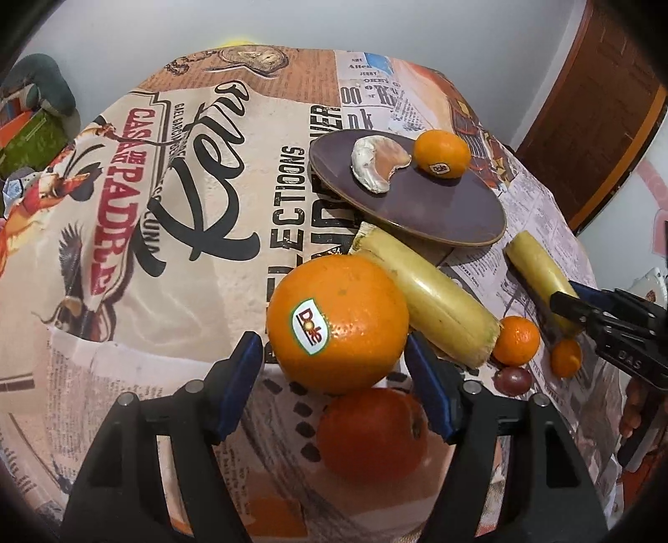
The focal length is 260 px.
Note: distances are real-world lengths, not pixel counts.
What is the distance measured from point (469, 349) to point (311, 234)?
124mm

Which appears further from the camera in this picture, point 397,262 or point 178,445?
point 397,262

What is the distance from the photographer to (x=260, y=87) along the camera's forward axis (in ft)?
0.92

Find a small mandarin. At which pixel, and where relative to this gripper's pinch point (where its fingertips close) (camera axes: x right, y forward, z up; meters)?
[515,341], offset (0.112, -0.005, -0.009)

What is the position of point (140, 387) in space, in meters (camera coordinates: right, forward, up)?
(-0.104, 0.097, -0.063)

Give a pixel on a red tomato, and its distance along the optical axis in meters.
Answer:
(373, 432), 0.081 meters

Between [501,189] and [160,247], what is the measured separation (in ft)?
1.17

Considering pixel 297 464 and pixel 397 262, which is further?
pixel 397 262

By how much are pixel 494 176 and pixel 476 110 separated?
64.01 inches

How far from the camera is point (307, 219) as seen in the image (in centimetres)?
17.9

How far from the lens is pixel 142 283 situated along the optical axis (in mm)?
125

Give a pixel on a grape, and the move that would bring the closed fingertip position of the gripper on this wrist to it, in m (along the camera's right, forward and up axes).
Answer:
(512, 379), offset (0.113, -0.007, -0.035)

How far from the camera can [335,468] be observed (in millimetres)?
84

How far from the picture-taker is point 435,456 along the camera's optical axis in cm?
10.4

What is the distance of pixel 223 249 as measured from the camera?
15.4 cm

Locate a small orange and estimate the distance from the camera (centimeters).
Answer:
(441,154), 21.8 centimeters

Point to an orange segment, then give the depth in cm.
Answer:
[378, 163], 20.6 cm

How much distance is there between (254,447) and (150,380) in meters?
0.07

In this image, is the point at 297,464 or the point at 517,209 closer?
the point at 297,464

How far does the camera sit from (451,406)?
0.217 feet

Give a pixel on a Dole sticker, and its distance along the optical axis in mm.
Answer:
(310,327), 93 mm

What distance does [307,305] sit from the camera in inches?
3.84

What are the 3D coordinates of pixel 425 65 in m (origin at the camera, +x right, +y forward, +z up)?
(0.491, 1.003, 1.107)
